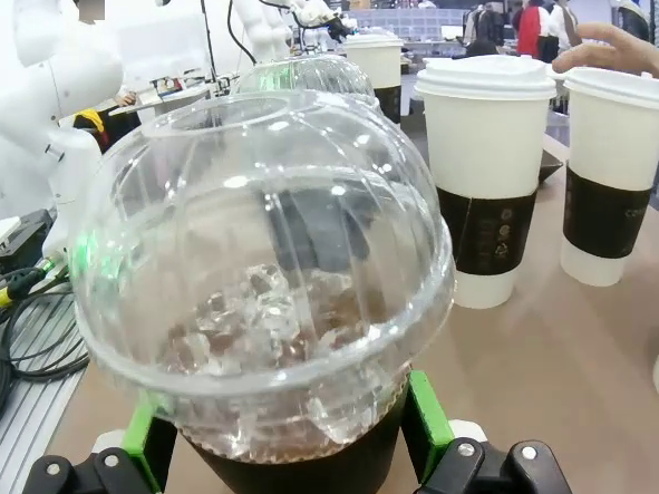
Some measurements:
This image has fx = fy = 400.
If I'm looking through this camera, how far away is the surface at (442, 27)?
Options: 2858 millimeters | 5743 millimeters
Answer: 5743 millimeters
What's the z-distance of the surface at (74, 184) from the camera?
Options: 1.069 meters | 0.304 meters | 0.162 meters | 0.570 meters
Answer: 0.570 meters
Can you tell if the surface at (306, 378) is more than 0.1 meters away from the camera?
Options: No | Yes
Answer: No
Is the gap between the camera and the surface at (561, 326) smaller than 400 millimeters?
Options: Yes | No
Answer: Yes
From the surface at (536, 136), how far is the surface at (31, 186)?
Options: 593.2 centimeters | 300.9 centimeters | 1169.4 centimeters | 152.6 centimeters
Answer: 300.9 centimeters
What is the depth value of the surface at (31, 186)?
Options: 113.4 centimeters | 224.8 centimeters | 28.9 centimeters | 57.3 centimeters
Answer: 224.8 centimeters
